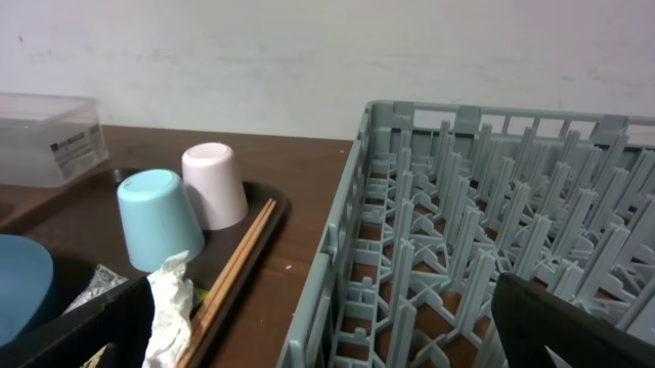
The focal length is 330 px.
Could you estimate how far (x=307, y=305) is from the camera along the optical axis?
174mm

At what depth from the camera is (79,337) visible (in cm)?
6.7

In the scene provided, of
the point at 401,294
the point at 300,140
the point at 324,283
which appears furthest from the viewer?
the point at 300,140

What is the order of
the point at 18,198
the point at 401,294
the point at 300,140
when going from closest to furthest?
1. the point at 401,294
2. the point at 18,198
3. the point at 300,140

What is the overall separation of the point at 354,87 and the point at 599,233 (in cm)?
39.6

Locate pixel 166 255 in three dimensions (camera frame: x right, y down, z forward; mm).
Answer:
(-156, 71, 325)

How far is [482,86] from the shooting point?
1.771ft

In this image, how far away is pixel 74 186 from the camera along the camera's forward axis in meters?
0.448

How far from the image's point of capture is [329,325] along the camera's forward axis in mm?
225

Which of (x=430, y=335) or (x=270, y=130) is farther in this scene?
(x=270, y=130)

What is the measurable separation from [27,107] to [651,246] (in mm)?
848

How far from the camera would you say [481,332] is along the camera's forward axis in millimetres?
259

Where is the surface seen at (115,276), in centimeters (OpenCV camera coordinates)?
(-17.2, 7.7, 27.1)

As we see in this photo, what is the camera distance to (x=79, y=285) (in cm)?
31.3

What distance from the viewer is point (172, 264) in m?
0.287

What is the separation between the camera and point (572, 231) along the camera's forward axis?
0.317 m

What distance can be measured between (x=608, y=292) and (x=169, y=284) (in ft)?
1.292

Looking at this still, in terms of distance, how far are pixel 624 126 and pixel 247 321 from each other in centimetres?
49.8

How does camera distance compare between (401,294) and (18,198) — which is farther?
(18,198)

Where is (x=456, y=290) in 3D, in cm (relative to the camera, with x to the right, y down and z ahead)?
(12.0, 9.9, 30.1)

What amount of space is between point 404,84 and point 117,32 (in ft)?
1.700

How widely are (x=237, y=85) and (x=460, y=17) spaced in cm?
38.5

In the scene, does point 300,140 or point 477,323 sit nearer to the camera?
point 477,323
